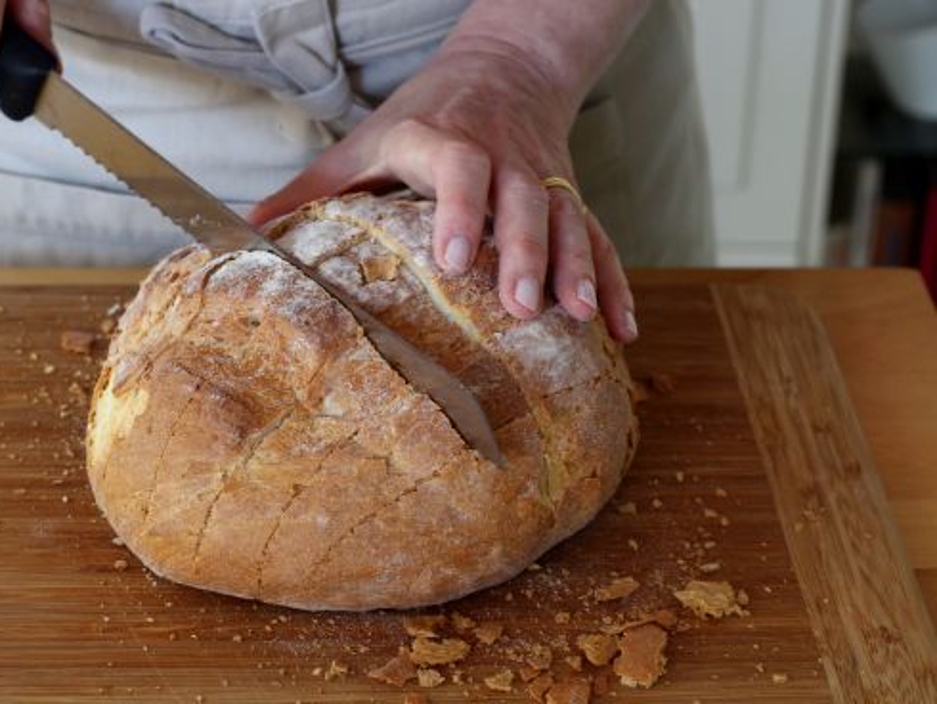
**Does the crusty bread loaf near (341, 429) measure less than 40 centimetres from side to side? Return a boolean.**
True

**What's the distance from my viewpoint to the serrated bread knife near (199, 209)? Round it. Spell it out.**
One hundred ten centimetres.

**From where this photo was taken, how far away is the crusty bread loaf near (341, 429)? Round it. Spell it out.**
One hundred two centimetres.

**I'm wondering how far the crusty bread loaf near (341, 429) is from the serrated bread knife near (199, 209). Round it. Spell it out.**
Fourteen centimetres.

